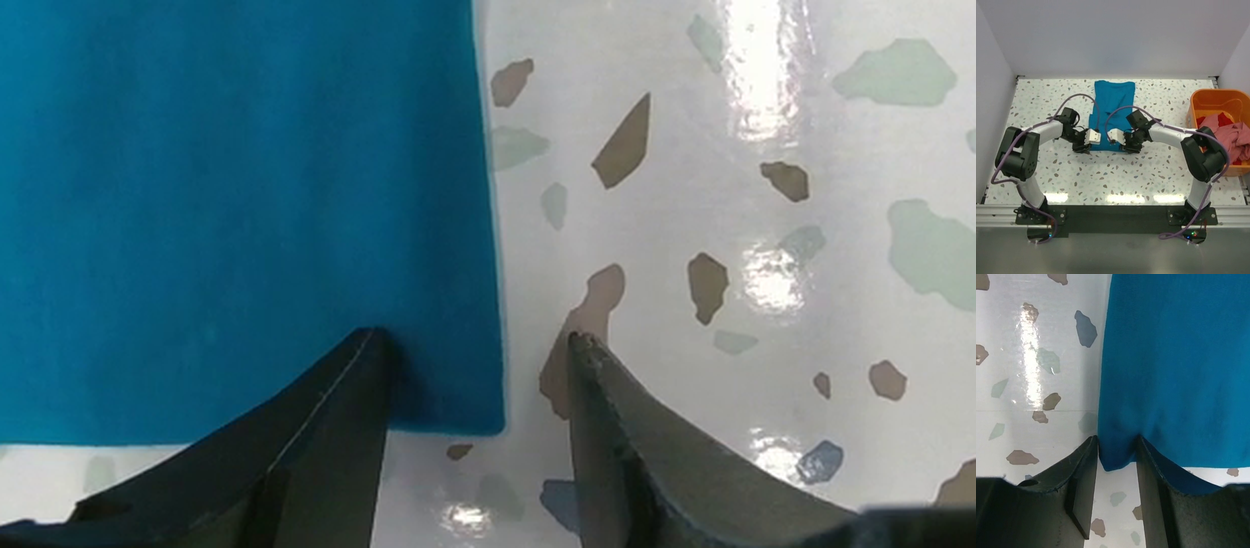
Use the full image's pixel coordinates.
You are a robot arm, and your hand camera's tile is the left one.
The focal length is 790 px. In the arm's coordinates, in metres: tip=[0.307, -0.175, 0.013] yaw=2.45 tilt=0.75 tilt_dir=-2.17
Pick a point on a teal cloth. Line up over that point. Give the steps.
Teal cloth: pixel (164, 70)
Where the gripper would land: (478, 341)
Gap right in the picture ≈ -0.058 m
Gap up in the picture ≈ 0.052 m
Picture right, in the arm's axes = (cos(yaw), sin(yaw)) = (cos(2.45), sin(2.45)) = (-0.770, 0.638)
Picture up, in the arm's axes = (-sin(yaw), cos(yaw)) = (-0.638, -0.770)
Move = gap right * picture right + gap up * picture up = -0.058 * (-0.770, 0.638) + 0.052 * (-0.638, -0.770) = (0.011, -0.077) m
Goal = tip + move = (0.307, -0.175) + (0.011, -0.077) = (0.318, -0.252) m
Length of the move = sqrt(0.011^2 + (-0.077)^2) = 0.078 m
Lined up to begin with (within 0.02 m)? 0.078 >= 0.02, so no
